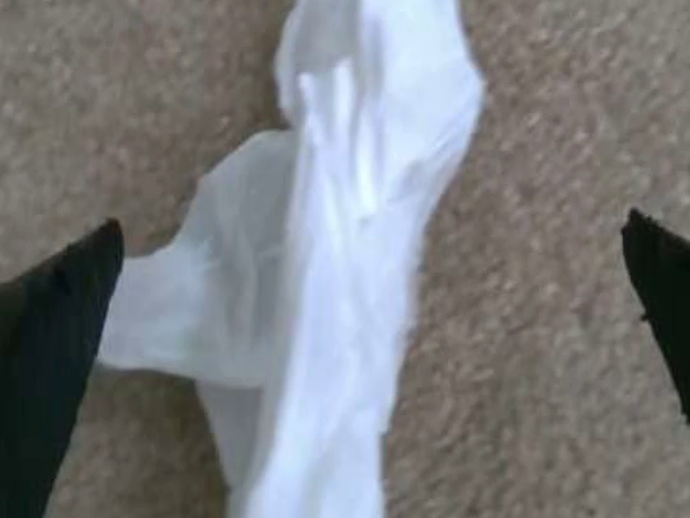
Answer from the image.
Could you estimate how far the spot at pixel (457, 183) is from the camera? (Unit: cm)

14.4 centimetres.

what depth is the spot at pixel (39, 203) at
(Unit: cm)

14.5 centimetres.

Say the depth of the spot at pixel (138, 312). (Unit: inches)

5.2 inches.

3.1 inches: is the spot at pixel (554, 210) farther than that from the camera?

Yes.

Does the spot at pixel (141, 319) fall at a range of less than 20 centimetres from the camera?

Yes.

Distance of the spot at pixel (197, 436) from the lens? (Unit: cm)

14.3 centimetres.

